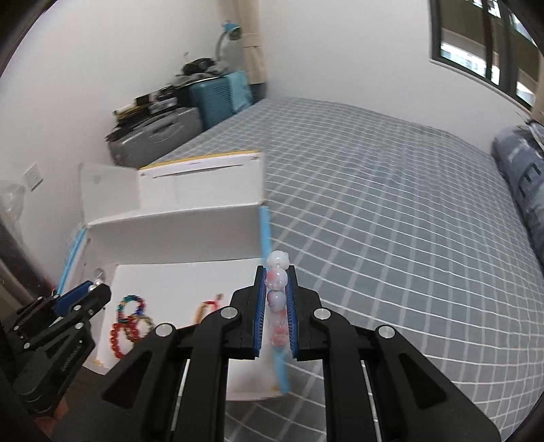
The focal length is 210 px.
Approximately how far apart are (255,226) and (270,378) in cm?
21.6

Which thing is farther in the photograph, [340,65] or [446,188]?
[340,65]

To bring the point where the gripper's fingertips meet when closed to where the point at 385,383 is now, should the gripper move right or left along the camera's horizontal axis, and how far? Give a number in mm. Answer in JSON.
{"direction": "right", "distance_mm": 31}

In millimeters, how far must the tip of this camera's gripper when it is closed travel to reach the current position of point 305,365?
186

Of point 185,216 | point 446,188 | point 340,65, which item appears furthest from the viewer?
point 340,65

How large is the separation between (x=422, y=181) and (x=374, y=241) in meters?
0.370

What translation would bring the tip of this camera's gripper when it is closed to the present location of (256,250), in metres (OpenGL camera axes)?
(-0.036, -0.010, -0.211)

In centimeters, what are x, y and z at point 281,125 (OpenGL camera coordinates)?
(1.7, 42.8, -87.2)

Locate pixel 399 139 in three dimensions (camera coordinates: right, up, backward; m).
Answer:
(0.537, 0.363, -0.761)

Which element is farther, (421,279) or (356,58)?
(356,58)

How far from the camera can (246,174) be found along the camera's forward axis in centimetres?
49.0

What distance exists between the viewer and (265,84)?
1136mm

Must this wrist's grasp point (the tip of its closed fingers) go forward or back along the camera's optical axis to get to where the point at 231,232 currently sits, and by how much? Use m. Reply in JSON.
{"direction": "forward", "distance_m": 0.178}

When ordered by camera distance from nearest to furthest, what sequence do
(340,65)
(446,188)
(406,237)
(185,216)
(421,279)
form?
(185,216), (421,279), (406,237), (446,188), (340,65)

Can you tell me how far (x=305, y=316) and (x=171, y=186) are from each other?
0.507 m

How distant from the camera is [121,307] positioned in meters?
0.275

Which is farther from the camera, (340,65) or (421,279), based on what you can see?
(340,65)

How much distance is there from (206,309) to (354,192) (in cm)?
43.0

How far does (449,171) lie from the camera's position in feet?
1.961

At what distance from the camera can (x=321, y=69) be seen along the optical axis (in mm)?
916

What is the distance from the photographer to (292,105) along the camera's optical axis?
101.2cm

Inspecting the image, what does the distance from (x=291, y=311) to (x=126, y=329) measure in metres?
0.335

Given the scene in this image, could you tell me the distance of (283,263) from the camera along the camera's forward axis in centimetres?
11.6

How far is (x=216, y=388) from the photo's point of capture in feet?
0.133

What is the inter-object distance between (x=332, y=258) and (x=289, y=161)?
15.26 inches

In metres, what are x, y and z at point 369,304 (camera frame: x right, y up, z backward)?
(0.141, -0.128, -0.284)

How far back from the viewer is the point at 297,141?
0.762 m
